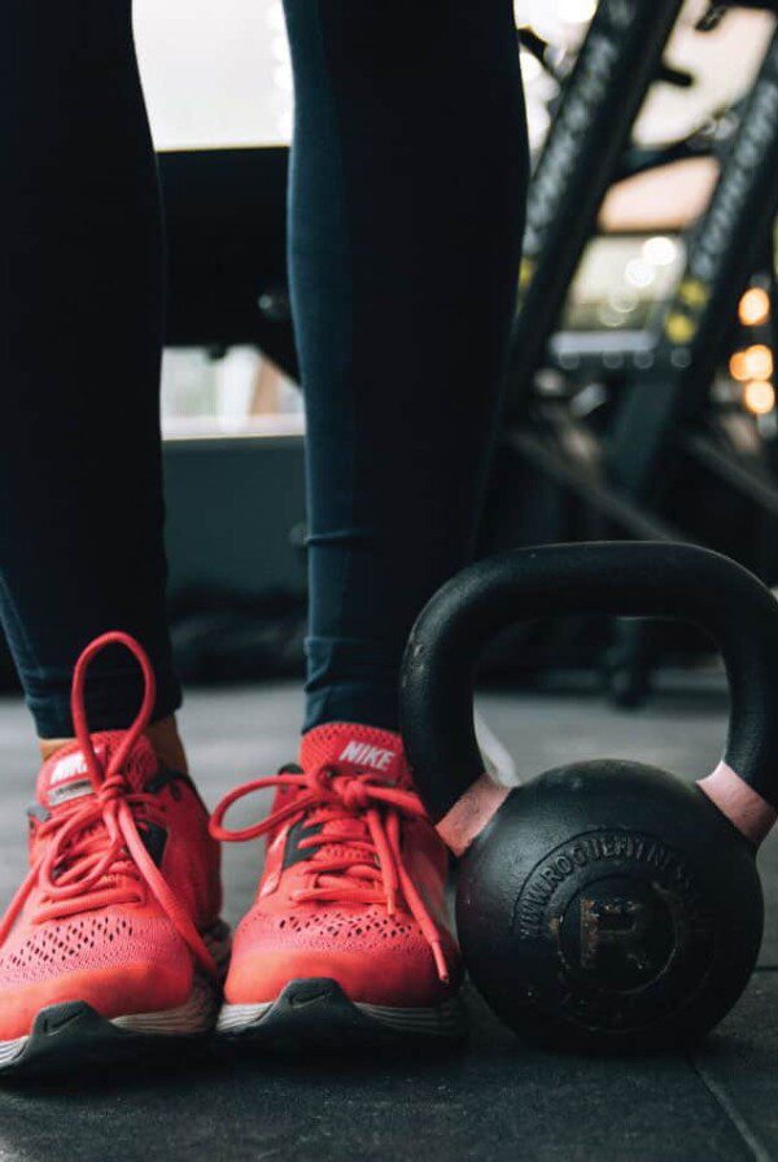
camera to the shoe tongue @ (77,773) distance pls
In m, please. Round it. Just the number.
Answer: 0.86
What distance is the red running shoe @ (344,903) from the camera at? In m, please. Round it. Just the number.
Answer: 0.82
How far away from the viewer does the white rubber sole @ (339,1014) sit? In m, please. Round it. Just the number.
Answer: 0.76
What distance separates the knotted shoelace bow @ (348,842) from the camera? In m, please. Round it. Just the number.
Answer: 0.84
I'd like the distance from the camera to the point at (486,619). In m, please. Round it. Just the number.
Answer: 0.78
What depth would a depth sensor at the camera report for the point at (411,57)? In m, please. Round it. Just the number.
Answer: 0.86
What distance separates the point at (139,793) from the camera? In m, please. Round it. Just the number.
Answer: 0.86
